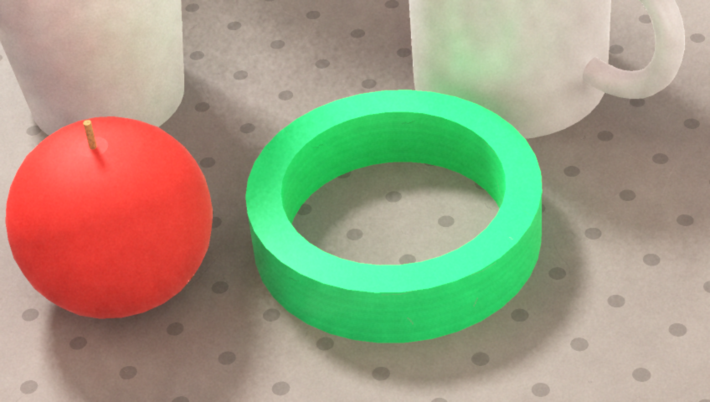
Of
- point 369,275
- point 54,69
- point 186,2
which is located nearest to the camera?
point 369,275

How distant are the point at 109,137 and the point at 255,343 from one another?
8.3cm

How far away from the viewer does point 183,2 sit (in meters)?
0.678

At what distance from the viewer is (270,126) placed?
617 millimetres

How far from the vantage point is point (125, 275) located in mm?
514

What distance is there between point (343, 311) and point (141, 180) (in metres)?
0.077

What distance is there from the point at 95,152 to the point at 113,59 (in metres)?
0.075

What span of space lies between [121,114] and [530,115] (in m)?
0.150

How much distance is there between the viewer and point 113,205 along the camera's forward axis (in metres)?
0.509

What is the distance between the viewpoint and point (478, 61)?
0.579 m

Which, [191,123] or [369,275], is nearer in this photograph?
[369,275]

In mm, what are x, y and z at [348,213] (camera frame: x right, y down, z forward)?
(-2, 5, 579)

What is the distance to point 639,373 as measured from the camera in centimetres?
51.7

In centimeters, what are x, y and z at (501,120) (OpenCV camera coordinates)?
(5.1, -2.8, 57.3)

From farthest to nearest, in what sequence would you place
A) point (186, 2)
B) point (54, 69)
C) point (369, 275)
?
point (186, 2)
point (54, 69)
point (369, 275)

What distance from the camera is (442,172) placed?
1.940 feet

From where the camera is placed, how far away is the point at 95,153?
0.517 meters

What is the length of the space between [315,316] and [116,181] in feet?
0.262

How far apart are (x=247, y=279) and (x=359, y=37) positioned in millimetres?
137

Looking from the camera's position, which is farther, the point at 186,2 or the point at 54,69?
the point at 186,2

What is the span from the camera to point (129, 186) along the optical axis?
1.679ft

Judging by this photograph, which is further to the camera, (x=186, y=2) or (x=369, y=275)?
(x=186, y=2)

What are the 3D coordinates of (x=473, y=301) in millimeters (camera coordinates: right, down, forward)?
(38, 32, 529)
